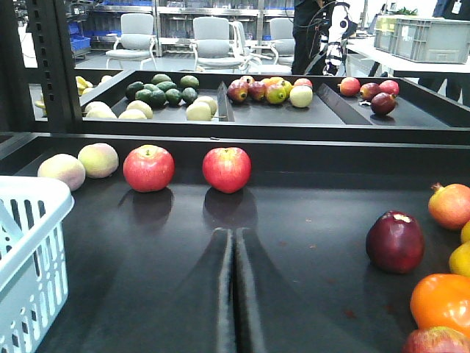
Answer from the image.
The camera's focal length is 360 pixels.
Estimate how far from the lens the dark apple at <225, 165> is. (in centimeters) about 70.3 cm
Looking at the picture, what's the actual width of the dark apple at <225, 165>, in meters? about 0.096 m
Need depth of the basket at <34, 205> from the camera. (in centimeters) about 44.0 cm
